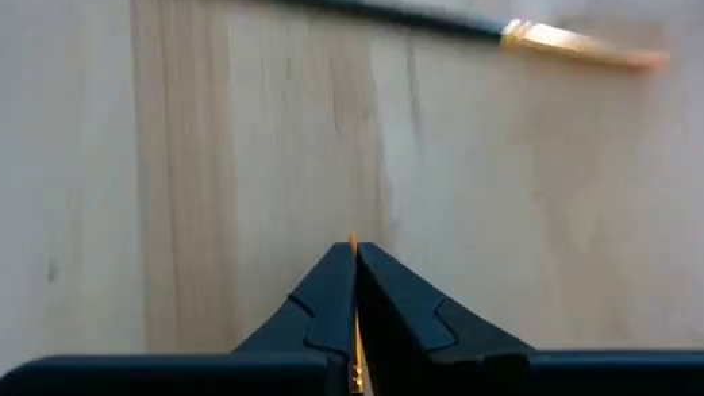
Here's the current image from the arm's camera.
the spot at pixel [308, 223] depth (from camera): 123 mm
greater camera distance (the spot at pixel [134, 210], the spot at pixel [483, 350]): the spot at pixel [134, 210]
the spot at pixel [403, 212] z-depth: 124 mm
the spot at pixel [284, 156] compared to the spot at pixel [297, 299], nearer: the spot at pixel [297, 299]
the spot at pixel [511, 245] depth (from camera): 123 mm
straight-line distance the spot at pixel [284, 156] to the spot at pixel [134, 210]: 46 mm
